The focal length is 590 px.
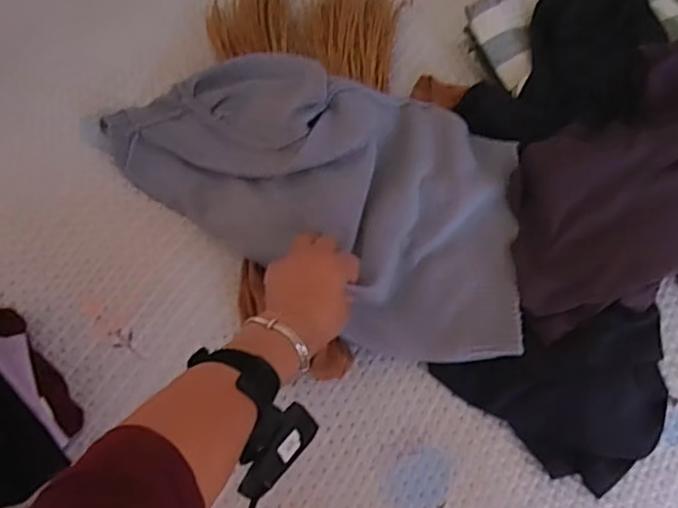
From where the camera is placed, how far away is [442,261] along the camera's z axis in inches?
24.07

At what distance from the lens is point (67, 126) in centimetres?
75.3

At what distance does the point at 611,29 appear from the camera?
2.178 feet

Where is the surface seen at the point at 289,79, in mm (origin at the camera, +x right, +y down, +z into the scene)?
(-56, -201, 680)

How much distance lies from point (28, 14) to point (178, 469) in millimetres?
795

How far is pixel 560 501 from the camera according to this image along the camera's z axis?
1.708 ft

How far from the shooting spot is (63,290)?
639mm

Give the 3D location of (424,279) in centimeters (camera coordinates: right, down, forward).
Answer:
(8.9, 2.6, 60.8)

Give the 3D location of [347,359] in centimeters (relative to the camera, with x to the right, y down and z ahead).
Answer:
(0.8, 10.6, 59.0)

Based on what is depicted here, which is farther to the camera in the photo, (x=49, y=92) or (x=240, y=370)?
(x=49, y=92)

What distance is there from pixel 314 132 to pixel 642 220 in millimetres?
355

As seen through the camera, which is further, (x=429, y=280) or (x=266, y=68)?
(x=266, y=68)

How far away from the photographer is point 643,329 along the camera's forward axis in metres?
0.56

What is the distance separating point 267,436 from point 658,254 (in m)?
0.41

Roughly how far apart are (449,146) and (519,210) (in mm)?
108

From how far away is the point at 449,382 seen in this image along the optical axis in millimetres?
580

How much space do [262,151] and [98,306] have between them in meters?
0.24

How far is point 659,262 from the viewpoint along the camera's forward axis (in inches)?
22.23

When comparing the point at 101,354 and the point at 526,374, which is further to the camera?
the point at 101,354

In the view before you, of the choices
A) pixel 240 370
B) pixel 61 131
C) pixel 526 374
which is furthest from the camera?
pixel 61 131

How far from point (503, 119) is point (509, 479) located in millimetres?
398

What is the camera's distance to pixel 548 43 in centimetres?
69.3

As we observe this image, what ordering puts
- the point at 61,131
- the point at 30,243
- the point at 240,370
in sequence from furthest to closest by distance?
the point at 61,131
the point at 30,243
the point at 240,370
